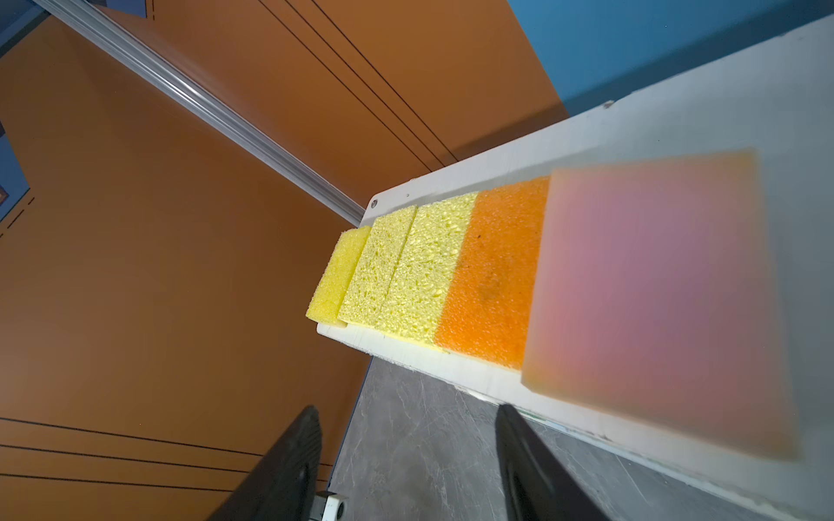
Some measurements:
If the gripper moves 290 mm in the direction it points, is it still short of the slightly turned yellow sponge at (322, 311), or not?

no

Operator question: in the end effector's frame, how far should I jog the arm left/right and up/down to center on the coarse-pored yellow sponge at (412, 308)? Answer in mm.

right 7 mm and down 53 mm

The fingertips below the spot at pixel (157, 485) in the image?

no

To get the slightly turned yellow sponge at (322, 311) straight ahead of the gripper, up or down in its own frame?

down

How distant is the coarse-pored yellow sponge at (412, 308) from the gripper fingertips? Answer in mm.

137 mm

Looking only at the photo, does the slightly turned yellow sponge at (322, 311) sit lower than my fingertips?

no

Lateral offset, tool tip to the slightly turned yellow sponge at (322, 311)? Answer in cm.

left 9.2 cm

